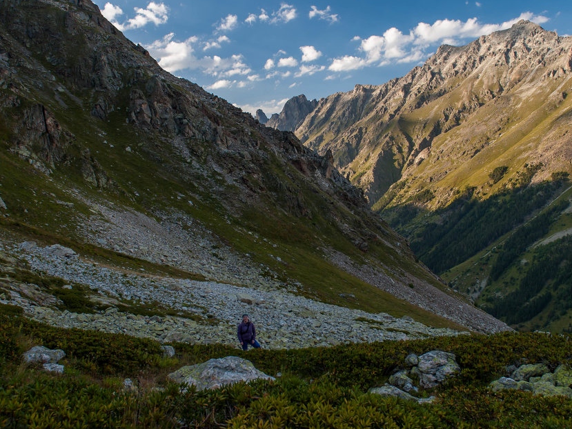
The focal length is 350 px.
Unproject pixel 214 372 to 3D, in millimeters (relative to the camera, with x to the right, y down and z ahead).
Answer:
(-2303, 5222, 11469)

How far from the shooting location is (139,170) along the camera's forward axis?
7060 centimetres

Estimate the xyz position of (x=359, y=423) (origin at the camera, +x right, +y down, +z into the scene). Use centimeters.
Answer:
(156, 442, 712)

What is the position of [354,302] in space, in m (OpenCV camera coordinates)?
(10.29, 13.21, 51.25)

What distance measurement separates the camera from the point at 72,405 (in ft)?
24.3

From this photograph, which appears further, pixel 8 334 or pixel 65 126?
pixel 65 126

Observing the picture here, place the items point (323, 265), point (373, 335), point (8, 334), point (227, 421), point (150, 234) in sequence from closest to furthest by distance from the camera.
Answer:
point (227, 421), point (8, 334), point (373, 335), point (150, 234), point (323, 265)

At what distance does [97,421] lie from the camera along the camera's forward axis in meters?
7.06

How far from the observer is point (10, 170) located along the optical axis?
149 ft

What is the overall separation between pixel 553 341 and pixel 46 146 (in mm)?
66021

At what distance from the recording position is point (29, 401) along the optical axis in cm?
744

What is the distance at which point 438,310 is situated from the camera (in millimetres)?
68182

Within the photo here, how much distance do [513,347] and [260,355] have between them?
11238 mm

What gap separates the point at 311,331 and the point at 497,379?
16.4 meters

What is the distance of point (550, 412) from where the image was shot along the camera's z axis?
8.35 meters

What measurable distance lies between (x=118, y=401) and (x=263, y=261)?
48.1m

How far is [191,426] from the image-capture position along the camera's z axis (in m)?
7.95

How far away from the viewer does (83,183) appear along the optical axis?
55983 millimetres

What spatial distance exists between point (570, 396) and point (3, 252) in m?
33.6

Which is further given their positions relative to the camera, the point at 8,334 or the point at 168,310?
the point at 168,310

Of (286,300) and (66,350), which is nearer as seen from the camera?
(66,350)

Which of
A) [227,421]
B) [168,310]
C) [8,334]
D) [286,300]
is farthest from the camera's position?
[286,300]

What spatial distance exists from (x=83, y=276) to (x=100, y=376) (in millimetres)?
17615
